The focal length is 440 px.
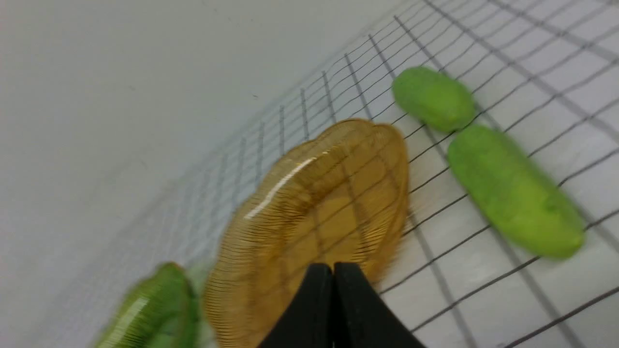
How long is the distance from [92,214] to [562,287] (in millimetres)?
714

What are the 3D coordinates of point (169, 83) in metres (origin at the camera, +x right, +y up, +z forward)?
(-0.223, 0.148, 0.659)

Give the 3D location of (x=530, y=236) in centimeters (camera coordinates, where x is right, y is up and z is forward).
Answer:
(11.5, -3.0, 23.9)

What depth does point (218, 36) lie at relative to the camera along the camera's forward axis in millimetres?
639

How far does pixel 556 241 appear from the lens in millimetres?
231

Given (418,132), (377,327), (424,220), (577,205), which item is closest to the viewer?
(377,327)

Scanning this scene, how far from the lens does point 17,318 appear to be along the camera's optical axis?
2.529ft

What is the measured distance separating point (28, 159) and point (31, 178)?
0.033 meters

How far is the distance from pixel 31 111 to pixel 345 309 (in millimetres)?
705

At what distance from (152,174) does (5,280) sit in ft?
1.085

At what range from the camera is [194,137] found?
0.707 meters

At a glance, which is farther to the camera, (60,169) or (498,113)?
(60,169)

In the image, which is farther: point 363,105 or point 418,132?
point 363,105

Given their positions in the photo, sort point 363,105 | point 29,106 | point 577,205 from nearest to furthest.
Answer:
point 577,205, point 363,105, point 29,106

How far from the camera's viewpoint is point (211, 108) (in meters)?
0.689

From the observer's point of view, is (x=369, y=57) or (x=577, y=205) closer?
(x=577, y=205)

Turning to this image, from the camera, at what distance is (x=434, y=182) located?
0.357 metres

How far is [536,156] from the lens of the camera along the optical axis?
0.306m

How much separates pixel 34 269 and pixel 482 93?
77.7cm

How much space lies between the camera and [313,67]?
688mm

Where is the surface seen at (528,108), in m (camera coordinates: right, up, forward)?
(0.162, 0.056, 0.340)

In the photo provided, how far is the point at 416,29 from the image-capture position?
57.9 centimetres

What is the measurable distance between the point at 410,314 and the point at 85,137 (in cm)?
58.4
